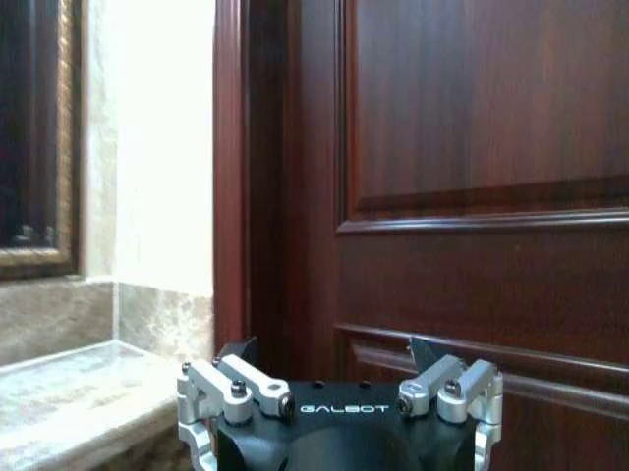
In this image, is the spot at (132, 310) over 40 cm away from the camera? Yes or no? yes
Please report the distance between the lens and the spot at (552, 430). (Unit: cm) 41.0 cm
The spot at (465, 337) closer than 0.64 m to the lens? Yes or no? yes
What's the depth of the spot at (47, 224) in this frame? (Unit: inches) 27.0 in
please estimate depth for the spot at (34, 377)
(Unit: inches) 23.3 in
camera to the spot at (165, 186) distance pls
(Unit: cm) 71.4 cm
